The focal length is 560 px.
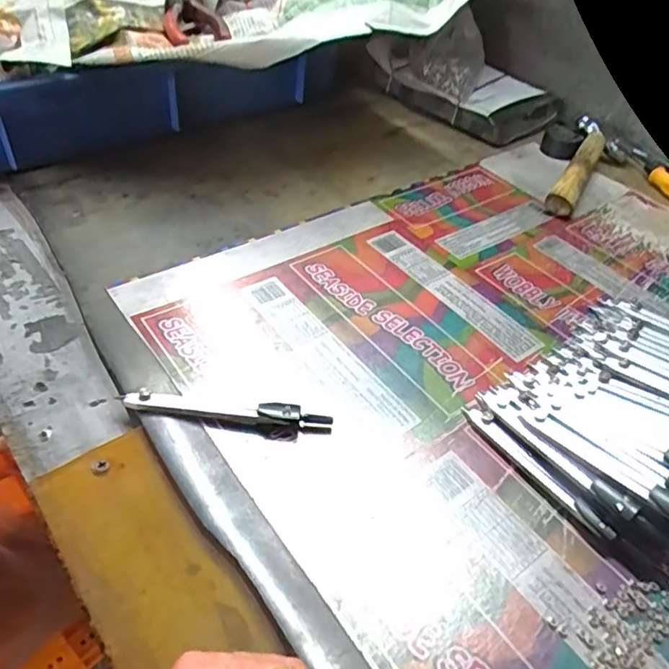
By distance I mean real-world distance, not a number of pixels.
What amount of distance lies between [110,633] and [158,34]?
47.3 cm

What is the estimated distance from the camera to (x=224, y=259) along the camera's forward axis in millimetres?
417

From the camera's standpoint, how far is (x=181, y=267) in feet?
1.337

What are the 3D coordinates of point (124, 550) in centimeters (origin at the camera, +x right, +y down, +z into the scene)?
(-9.4, 9.7, 25.3)

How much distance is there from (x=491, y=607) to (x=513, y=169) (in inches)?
16.78

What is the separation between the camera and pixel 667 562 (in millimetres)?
270

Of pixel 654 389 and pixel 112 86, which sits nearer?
pixel 654 389

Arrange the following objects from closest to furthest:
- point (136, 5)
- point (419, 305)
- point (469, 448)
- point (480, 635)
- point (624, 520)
point (480, 635), point (624, 520), point (469, 448), point (419, 305), point (136, 5)

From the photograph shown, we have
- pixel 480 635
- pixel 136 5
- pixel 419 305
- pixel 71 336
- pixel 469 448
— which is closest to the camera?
pixel 480 635

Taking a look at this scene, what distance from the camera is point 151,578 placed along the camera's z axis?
24.5 centimetres

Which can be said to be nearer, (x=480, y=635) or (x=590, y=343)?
(x=480, y=635)

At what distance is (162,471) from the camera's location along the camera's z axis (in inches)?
11.15

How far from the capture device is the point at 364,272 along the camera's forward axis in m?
0.417

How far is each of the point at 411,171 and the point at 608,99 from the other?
0.252m

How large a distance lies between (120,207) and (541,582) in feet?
1.301

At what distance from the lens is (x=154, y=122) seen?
528mm

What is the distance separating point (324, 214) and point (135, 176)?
16.8 cm

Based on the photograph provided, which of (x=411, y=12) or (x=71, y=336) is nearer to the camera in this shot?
(x=71, y=336)

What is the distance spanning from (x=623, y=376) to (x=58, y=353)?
13.34 inches

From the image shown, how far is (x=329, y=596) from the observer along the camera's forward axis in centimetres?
24.4

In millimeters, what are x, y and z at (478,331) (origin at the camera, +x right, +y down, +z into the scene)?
(97, -2, 380)

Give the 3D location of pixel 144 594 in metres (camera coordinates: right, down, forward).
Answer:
(-0.081, 0.111, 0.240)

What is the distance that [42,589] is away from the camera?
553 millimetres
